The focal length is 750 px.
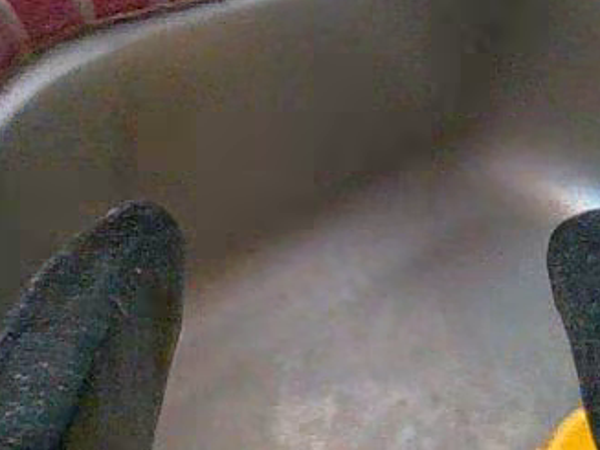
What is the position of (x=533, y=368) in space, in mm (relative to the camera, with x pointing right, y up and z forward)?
(97, -60, 307)

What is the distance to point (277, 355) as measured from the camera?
0.287m

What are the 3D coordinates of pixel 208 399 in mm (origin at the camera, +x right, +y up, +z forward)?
(-34, -64, 273)

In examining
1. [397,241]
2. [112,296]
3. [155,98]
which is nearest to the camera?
[112,296]

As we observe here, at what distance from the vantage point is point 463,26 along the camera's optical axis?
0.910ft

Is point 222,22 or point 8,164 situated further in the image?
point 222,22

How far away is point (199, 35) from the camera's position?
0.194 metres

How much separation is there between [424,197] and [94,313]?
27.6 centimetres

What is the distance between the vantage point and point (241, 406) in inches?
10.77

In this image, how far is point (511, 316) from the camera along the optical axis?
1.052 feet

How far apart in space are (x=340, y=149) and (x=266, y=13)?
0.086 m

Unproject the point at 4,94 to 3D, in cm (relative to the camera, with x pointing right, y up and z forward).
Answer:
(-6.3, 2.8, 15.6)

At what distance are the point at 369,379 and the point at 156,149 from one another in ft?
0.442

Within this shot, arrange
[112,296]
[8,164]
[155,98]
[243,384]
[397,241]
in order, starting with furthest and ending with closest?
[397,241] > [243,384] > [155,98] > [8,164] > [112,296]

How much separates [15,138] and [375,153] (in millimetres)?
171

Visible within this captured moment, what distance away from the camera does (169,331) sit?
0.308ft

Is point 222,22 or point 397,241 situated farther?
point 397,241

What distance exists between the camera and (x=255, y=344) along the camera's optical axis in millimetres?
286

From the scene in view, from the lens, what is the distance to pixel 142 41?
0.598 ft

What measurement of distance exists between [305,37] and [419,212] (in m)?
0.133

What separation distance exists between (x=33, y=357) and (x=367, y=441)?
0.226 metres

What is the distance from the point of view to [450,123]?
32.6 centimetres

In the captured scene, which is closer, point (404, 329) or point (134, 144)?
point (134, 144)
